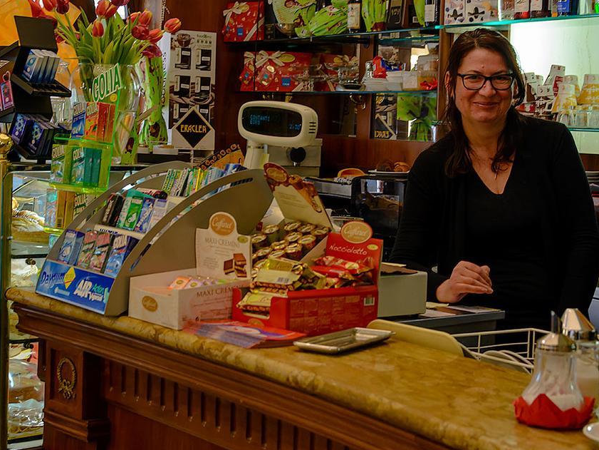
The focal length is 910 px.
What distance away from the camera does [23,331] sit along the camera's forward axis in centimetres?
223

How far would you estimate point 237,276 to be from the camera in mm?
1871

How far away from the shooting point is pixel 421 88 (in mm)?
4994

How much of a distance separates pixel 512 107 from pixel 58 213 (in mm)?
1288

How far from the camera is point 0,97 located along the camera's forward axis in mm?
2597

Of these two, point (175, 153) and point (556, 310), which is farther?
point (175, 153)

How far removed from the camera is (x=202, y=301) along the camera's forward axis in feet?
5.86

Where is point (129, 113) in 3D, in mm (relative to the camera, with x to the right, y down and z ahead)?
(-510, -334, 2740)

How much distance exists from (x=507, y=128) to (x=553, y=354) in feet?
4.81

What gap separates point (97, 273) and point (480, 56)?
1211mm

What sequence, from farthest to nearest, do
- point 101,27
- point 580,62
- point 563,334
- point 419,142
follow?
point 419,142 → point 580,62 → point 101,27 → point 563,334

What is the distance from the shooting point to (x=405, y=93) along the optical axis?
5.23 meters

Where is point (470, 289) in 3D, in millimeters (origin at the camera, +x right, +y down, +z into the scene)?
(428, 162, 2290)

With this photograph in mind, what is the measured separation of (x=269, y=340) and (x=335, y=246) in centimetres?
33

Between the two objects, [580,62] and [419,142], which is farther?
[419,142]

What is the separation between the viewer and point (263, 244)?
196 cm

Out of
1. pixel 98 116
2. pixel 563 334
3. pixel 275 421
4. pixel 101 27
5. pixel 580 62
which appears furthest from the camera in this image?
pixel 580 62

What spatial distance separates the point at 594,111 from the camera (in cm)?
407

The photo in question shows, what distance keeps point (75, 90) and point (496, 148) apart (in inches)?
51.3

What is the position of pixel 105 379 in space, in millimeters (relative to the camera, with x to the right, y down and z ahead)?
(-444, 353, 2082)

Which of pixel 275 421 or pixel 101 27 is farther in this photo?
pixel 101 27

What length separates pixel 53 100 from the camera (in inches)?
111

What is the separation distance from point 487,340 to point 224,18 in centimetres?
441
